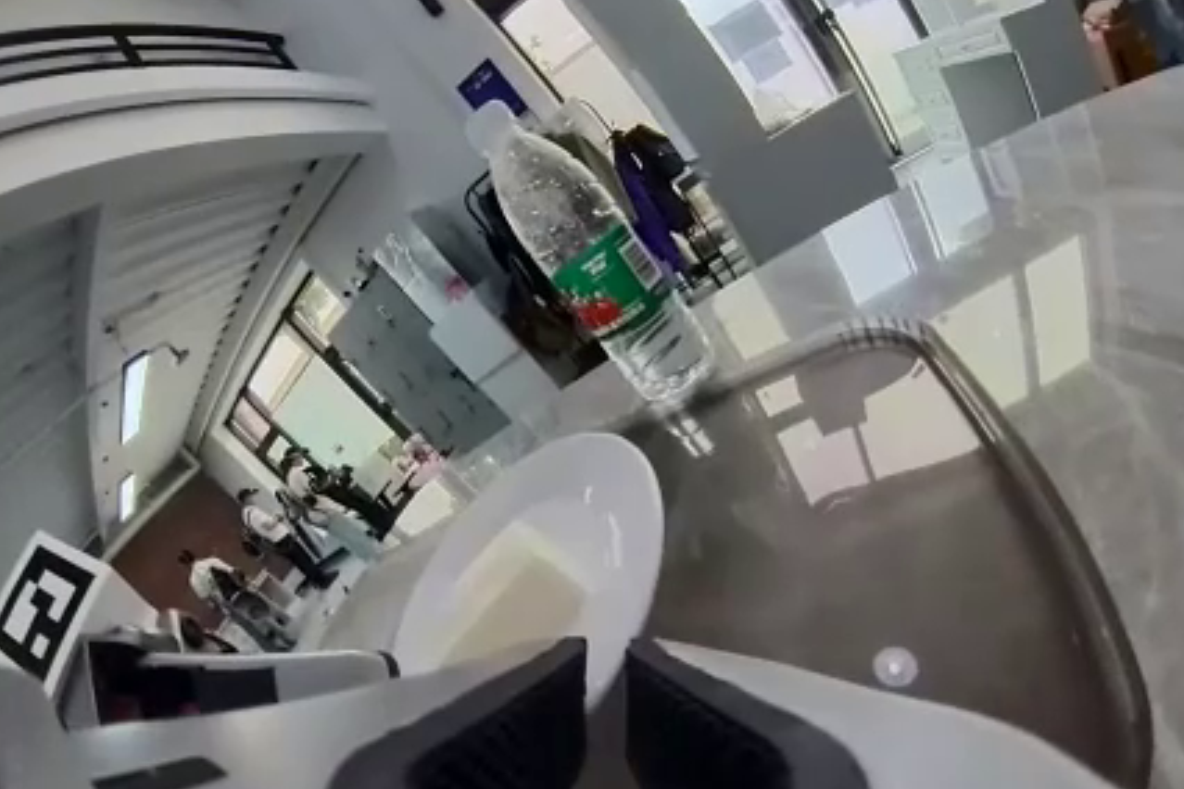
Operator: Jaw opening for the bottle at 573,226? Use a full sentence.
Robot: A grasp on the bottle at 573,226 requires a jaw opening of about 6.0 cm.
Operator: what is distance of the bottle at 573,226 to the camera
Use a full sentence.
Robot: The depth of the bottle at 573,226 is 23.4 cm.
